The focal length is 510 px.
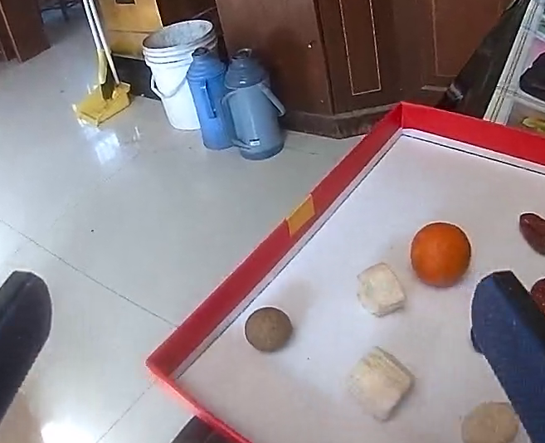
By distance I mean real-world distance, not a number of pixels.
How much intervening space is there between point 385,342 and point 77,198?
1.734 meters

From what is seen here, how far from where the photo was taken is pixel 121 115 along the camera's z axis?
2.235 metres

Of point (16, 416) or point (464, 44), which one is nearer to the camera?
point (16, 416)

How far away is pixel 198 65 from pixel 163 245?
0.645 m

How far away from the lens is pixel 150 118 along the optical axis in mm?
2163

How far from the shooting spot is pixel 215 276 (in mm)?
1401

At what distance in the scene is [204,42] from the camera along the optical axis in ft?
5.830

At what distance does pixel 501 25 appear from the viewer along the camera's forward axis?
0.556 metres

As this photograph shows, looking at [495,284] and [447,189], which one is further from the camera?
[447,189]

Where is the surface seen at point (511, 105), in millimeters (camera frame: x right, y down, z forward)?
(207, -93, 398)

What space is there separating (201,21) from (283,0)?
0.551 metres

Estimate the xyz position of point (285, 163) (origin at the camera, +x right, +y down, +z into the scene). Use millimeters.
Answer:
(45, -198, 1728)

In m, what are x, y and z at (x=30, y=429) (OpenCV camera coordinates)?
(-0.585, 0.542, 1.097)

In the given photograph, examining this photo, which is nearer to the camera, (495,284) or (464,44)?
(495,284)

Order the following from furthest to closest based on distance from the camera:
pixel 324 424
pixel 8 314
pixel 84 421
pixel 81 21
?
pixel 81 21, pixel 84 421, pixel 324 424, pixel 8 314

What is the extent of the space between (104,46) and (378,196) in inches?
86.27

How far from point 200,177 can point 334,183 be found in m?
1.481

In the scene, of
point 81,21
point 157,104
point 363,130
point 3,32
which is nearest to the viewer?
point 363,130

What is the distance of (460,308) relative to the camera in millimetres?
258

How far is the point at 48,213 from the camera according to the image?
1.757m

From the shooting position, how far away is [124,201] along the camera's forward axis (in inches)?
68.53

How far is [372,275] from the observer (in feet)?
0.834

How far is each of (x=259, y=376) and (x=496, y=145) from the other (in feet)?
0.743
